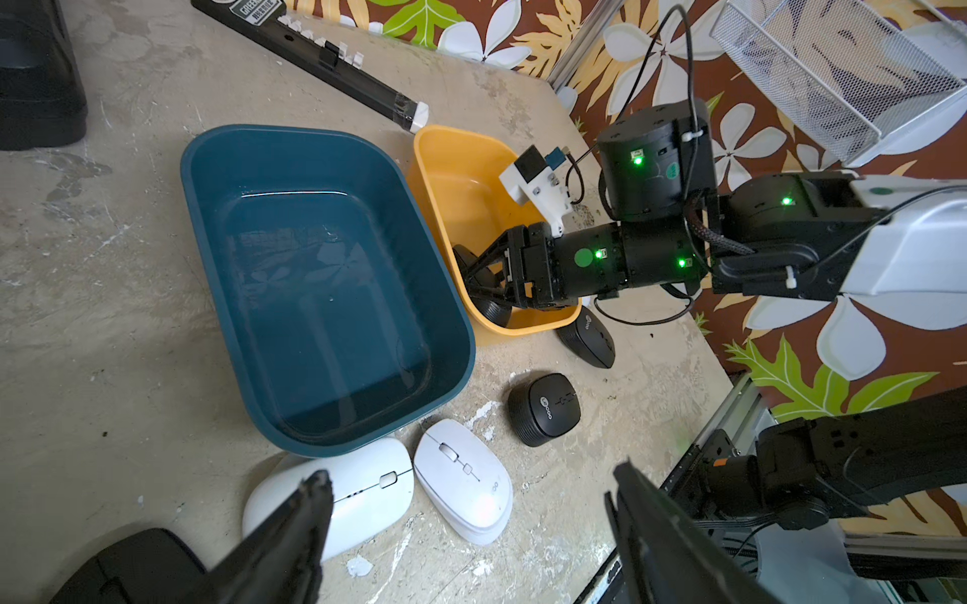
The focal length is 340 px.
What distance is the white mouse at (361, 486) from the camera at?
=> The distance from the camera to the white mouse at (361, 486) comes out to 0.230 m.
What lateral offset separates the white mouse at (361, 486) from the gripper's fingertips?
=> Taken left-right from the claw, the white mouse at (361, 486) is located 0.081 m left.
